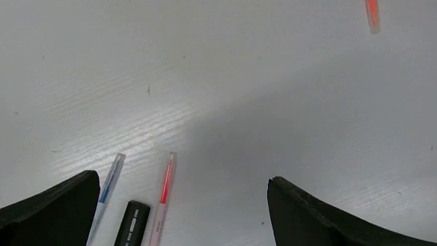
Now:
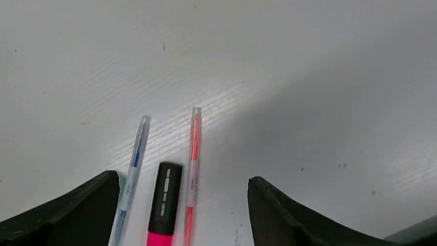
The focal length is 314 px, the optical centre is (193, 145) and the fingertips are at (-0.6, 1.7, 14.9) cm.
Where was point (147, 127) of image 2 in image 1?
[121, 164]
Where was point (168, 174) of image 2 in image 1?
[136, 214]
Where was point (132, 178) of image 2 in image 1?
[99, 214]
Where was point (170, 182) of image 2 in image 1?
[136, 222]
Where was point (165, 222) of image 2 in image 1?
out of view
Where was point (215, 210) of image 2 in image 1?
out of view
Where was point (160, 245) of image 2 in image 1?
out of view
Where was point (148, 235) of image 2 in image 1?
out of view
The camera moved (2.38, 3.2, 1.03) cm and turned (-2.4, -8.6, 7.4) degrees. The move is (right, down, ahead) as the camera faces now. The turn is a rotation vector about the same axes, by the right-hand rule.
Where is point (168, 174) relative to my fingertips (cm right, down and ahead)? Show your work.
In image 1: (136, 214)
Lens distortion: small
Without the rotation = (136, 214) rotated by (2.4, 8.6, -7.4) degrees = (192, 203)
Disparity in y = 203 - 174 = 29 px
Pixels from centre = 203 - 145 = 58 px
Depth = (focal length * move down - pixels from centre * move ahead) / disparity = (314 * 3.2 - 58 * 1.03) / 29 = (1004.8 - 59.74) / 29 = 945.06 / 29 = 32.6 cm
Right of the camera = (x - centre x) * depth / focal length = (168 - 193) * 32.6 / 314 = -2.6 cm
Down from the camera = (y - centre y) * depth / focal length = (174 - 145) * 32.6 / 314 = 3.0 cm
Offset = (right, down, depth) - fingertips = (-2.6, 3.0, 32.6) - (-0.6, 1.7, 14.9) = (-2.0, 1.3, 17.7) cm
If I closed now, would that point be between the fingertips? no
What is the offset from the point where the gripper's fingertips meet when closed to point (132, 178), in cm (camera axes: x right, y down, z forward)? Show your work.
In image 1: (99, 214)
Lens distortion: small
Without the rotation = (99, 214) rotated by (2.4, 8.6, -7.4) degrees = (157, 207)
Disparity in y = 207 - 178 = 29 px
Pixels from centre = 207 - 145 = 62 px
Depth = (focal length * move down - pixels from centre * move ahead) / disparity = (314 * 3.2 - 62 * 1.03) / 29 = (1004.8 - 63.86) / 29 = 940.94 / 29 = 32.4 cm
Right of the camera = (x - centre x) * depth / focal length = (132 - 193) * 32.4 / 314 = -6.3 cm
Down from the camera = (y - centre y) * depth / focal length = (178 - 145) * 32.4 / 314 = 3.4 cm
Offset = (right, down, depth) - fingertips = (-6.3, 3.4, 32.4) - (-0.6, 1.7, 14.9) = (-5.7, 1.7, 17.5) cm
If I closed now, would that point be between the fingertips? no
